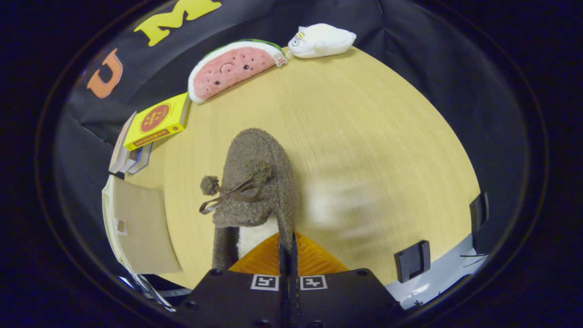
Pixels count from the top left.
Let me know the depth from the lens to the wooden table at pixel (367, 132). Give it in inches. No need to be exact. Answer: 10 inches or so.
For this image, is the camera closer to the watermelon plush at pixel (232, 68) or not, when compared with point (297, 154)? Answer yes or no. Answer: no
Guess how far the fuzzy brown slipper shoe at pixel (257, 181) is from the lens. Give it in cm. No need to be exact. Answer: Depth: 14 centimeters.
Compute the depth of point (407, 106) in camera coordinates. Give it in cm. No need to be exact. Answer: It's about 25 centimeters away.
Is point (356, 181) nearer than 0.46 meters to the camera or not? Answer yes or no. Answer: yes
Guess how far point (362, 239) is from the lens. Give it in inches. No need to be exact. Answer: It's roughly 7 inches from the lens.
